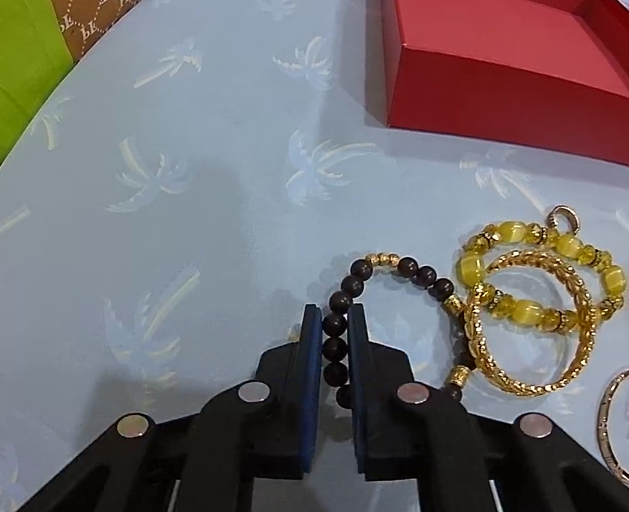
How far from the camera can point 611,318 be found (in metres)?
0.142

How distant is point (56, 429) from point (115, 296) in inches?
2.38

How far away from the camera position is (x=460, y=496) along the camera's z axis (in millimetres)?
48

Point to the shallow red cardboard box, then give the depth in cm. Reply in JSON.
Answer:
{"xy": [558, 115], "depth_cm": 16.7}

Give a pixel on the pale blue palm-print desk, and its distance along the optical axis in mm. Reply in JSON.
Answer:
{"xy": [179, 194], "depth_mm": 169}

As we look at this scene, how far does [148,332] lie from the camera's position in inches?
5.43

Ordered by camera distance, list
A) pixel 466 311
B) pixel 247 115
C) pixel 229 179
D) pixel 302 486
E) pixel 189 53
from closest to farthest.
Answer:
1. pixel 302 486
2. pixel 466 311
3. pixel 229 179
4. pixel 247 115
5. pixel 189 53

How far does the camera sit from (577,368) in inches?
4.89

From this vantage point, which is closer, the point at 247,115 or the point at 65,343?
the point at 65,343

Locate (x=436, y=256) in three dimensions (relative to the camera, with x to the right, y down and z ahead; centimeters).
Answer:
(5.0, 0.1, 15.8)

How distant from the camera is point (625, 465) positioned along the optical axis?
11.0 cm

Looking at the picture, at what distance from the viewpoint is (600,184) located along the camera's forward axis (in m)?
0.180

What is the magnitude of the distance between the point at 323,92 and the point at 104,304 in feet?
0.510

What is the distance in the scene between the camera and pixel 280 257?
156mm

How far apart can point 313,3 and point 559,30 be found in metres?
0.230

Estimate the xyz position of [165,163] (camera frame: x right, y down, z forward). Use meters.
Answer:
(-0.072, -0.043, 0.178)

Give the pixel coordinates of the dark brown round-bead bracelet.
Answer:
(400,267)

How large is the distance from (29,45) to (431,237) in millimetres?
273

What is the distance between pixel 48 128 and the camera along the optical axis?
189 millimetres

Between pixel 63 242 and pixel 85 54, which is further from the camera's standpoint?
pixel 85 54
